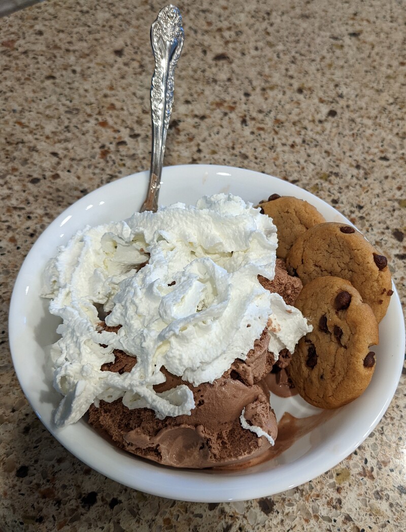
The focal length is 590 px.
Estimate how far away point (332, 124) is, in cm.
40.5
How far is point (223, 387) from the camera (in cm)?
23.6
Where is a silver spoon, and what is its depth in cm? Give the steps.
Position in the image: (162, 92)
Endpoints: (151, 210), (170, 4)
Size in pixels = sqrt((170 - 151)**2 + (210 - 4)**2) = 207 px
Physical size ~ 10.6 cm
Depth = focal length * physical size / size in pixels = 590 * 10.6 / 207 = 30.2 cm
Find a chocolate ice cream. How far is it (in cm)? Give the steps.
Position in the image: (208, 412)
Endpoints: (127, 450), (288, 359)
Size in pixels = sqrt((288 - 127)**2 + (450 - 359)**2) = 185 px
Physical size ~ 7.4 cm
Depth = focal length * physical size / size in pixels = 590 * 7.4 / 185 = 23.6 cm
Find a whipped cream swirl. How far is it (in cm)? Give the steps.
Position in the image: (164, 303)
Endpoints: (53, 362), (276, 243)
Size in pixels = sqrt((276 - 53)**2 + (362 - 243)**2) = 253 px
Physical size ~ 10.6 cm
Depth = focal length * physical size / size in pixels = 590 * 10.6 / 253 = 24.7 cm
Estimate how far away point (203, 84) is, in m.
0.413
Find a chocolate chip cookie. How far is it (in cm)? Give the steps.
Position in the image: (333, 344)
Endpoints: (330, 408), (338, 278)
Size in pixels = sqrt((338 - 330)**2 + (408 - 278)**2) = 130 px
Physical size ~ 5.5 cm
Depth = focal length * physical size / size in pixels = 590 * 5.5 / 130 = 25.0 cm
